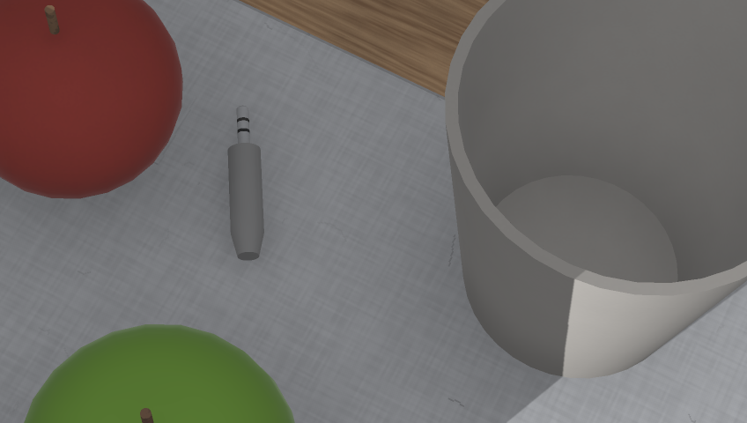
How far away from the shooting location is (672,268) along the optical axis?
1.478 feet

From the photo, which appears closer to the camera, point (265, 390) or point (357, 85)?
point (265, 390)

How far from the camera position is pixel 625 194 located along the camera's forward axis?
18.09 inches

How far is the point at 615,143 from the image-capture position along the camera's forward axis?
446 millimetres

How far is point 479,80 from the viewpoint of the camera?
1.284ft

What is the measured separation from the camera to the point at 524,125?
1.419 feet

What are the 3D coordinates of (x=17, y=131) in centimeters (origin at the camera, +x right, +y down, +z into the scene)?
(-9.2, -2.1, 41.1)

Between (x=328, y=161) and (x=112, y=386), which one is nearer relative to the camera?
(x=112, y=386)

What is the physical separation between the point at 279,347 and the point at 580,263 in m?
0.088

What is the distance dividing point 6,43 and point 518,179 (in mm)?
147

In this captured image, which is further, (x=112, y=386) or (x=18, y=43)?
(x=18, y=43)

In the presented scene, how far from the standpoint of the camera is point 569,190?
459mm

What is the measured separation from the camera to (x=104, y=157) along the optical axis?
418 millimetres

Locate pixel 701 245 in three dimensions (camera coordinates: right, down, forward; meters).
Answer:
(0.089, 0.009, 0.434)

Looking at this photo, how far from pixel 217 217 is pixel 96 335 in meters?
0.048

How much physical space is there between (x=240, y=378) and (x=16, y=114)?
0.094m

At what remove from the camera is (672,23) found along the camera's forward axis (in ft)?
1.316

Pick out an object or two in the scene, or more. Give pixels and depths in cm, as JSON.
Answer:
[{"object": "cup", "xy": [598, 174], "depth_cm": 45.9}]
